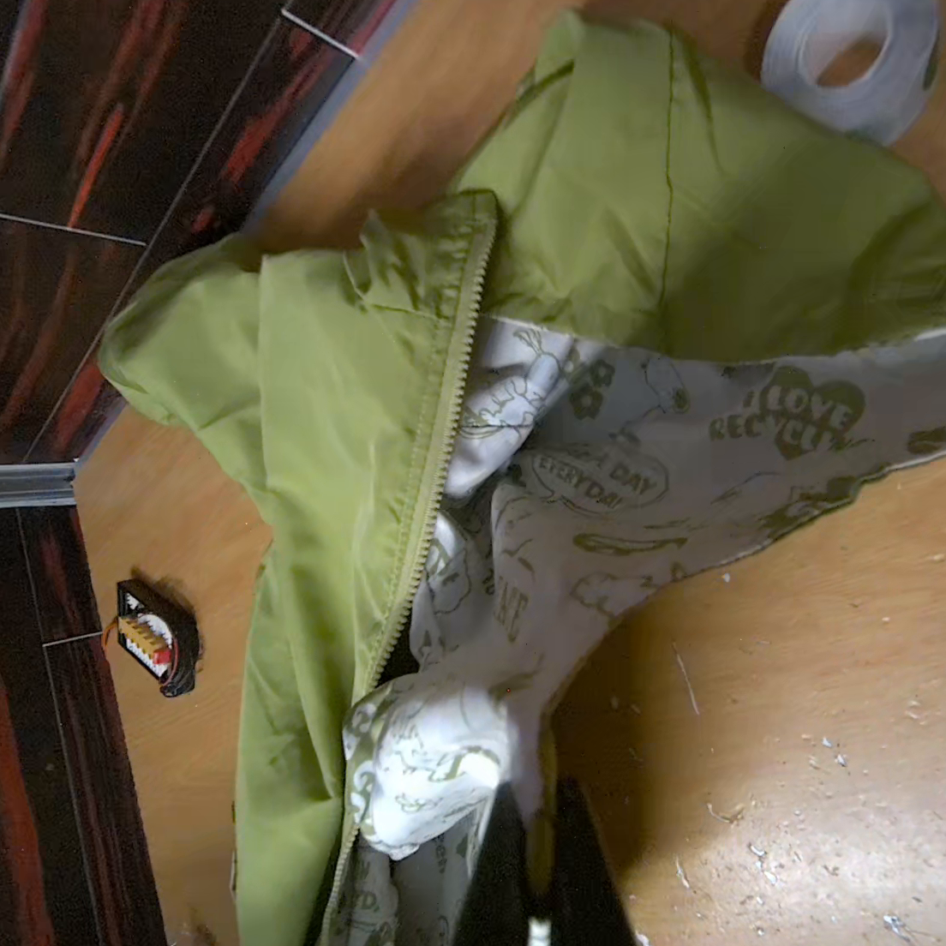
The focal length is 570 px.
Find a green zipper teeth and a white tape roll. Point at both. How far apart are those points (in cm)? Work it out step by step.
Green zipper teeth: pixel (459, 355), depth: about 21.0 cm
White tape roll: pixel (841, 8), depth: about 19.8 cm
Offset in the image plane: about 17.3 cm
Depth offset = 21.0 - 19.8 = 1.2 cm
Total distance = sqrt(offset in the image plane^2 + depth offset^2) = sqrt(17.3^2 + 1.2^2) = 17.3 cm
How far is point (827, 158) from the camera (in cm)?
20.0
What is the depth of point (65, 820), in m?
0.668
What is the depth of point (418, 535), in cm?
21.5
